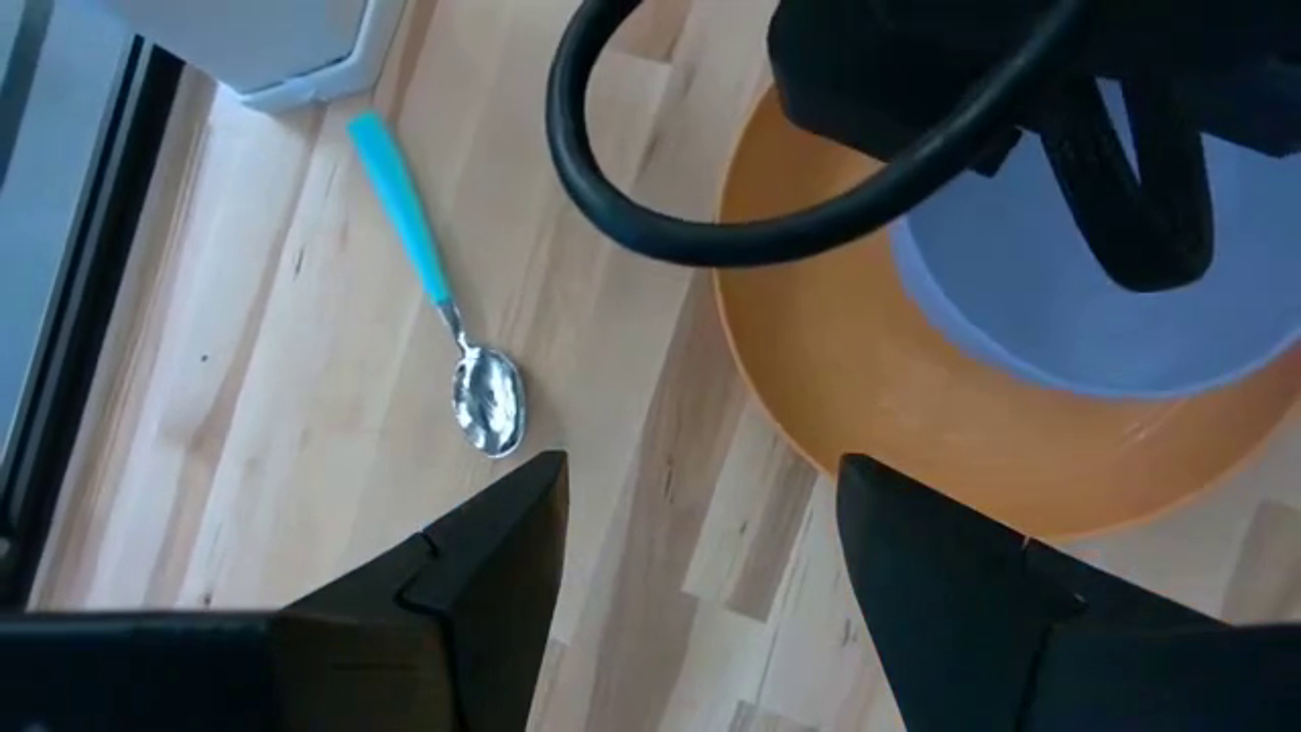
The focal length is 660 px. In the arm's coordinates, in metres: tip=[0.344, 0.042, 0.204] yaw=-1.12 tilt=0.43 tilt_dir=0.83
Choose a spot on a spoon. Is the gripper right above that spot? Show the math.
Spoon: pixel (484, 383)
Going straight down, the gripper lands at: (754, 433)
Error right in the image ≈ -0.137 m
Error up in the image ≈ 0.026 m
Image right, in the arm's axes = (cos(yaw), sin(yaw)) = (cos(-1.12), sin(-1.12)) = (0.436, -0.900)
Image up, in the arm's axes = (-sin(yaw), cos(yaw)) = (0.900, 0.436)
Move = error right * image right + error up * image up = -0.137 * (0.436, -0.900) + 0.026 * (0.900, 0.436) = (-0.036, 0.135) m
New position = tip + move = (0.344, 0.042) + (-0.036, 0.135) = (0.308, 0.177) m
Length of the move = sqrt((-0.036)^2 + 0.135^2) = 0.140 m
Lined up (within 0.02 m)? 0.140 >= 0.02, so no
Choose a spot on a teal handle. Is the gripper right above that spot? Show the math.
Teal handle: pixel (377, 145)
Going straight down, the gripper lands at: (754, 433)
Error right in the image ≈ -0.195 m
Error up in the image ≈ 0.152 m
Image right, in the arm's axes = (cos(yaw), sin(yaw)) = (cos(-1.12), sin(-1.12)) = (0.436, -0.900)
Image up, in the arm's axes = (-sin(yaw), cos(yaw)) = (0.900, 0.436)
Move = error right * image right + error up * image up = -0.195 * (0.436, -0.900) + 0.152 * (0.900, 0.436) = (0.052, 0.242) m
New position = tip + move = (0.344, 0.042) + (0.052, 0.242) = (0.396, 0.284) m
Length of the move = sqrt(0.052^2 + 0.242^2) = 0.248 m
Lined up (within 0.02 m)? 0.248 >= 0.02, so no
